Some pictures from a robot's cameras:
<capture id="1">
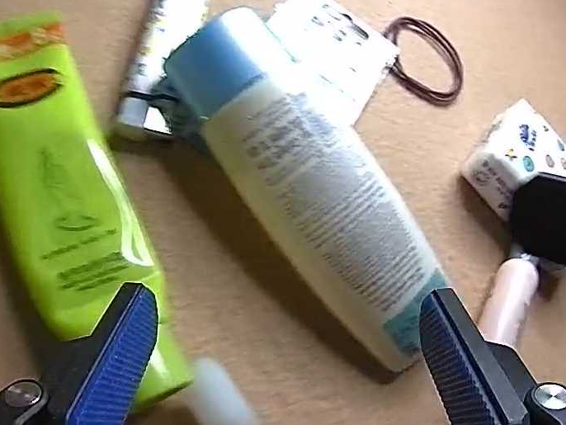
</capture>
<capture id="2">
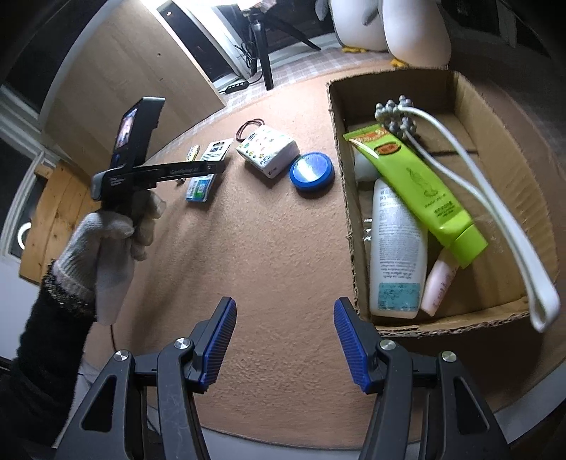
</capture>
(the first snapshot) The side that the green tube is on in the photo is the left.
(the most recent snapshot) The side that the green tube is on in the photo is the right.
